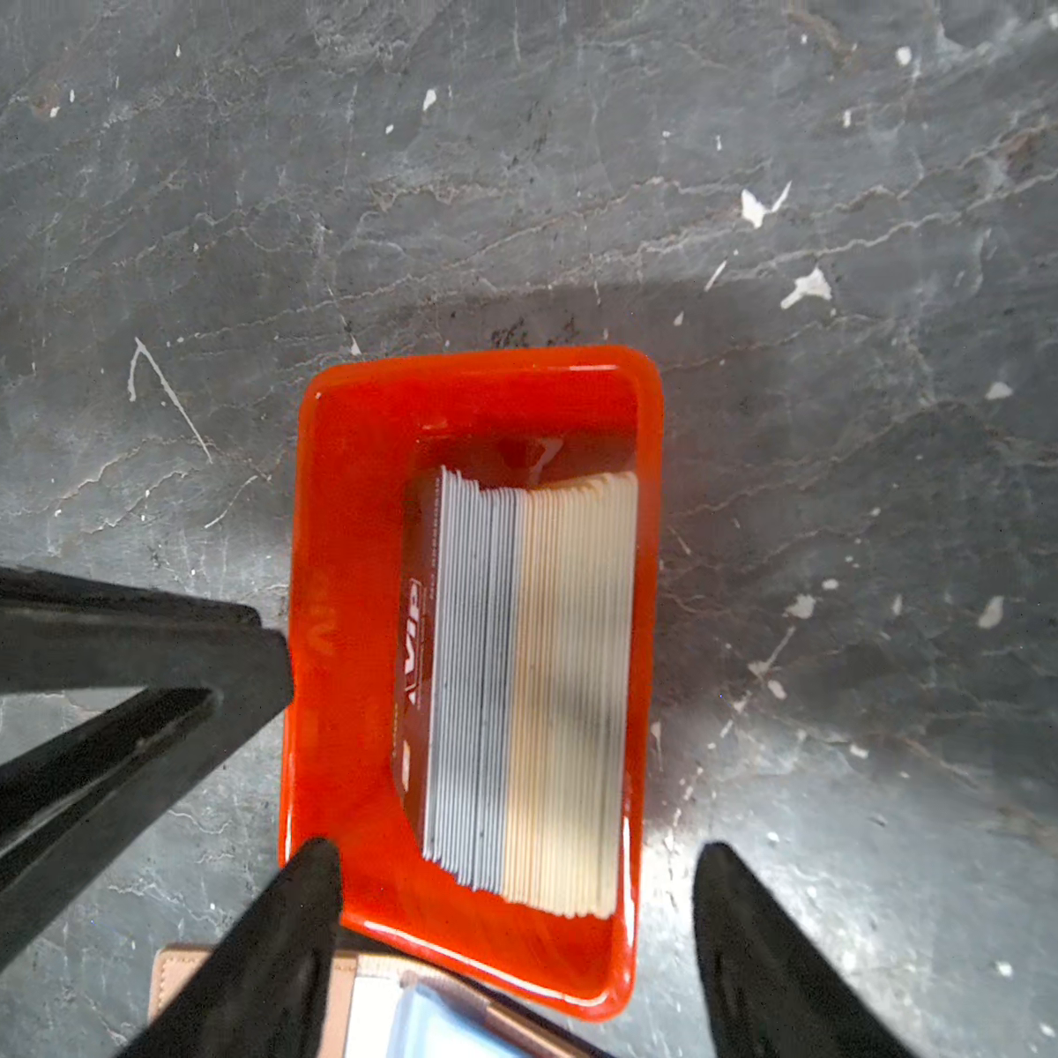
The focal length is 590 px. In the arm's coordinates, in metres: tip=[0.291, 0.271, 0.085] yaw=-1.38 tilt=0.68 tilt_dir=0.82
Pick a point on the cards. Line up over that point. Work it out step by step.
Cards: pixel (533, 677)
Spot straight below the gripper: (577, 800)
Gap right in the image ≈ -0.010 m
Gap up in the image ≈ 0.022 m
Image right, in the arm's axes = (cos(yaw), sin(yaw)) = (cos(-1.38), sin(-1.38)) = (0.190, -0.982)
Image up, in the arm's axes = (-sin(yaw), cos(yaw)) = (0.982, 0.190)
Move = gap right × image right + gap up × image up = -0.010 × (0.190, -0.982) + 0.022 × (0.982, 0.190) = (0.020, 0.014) m
New position = tip + move = (0.291, 0.271) + (0.020, 0.014) = (0.311, 0.285) m
Length of the move = √(0.020² + 0.014²) = 0.024 m
Lined up to begin with (within 0.02 m)? 0.024 ≥ 0.02, so no
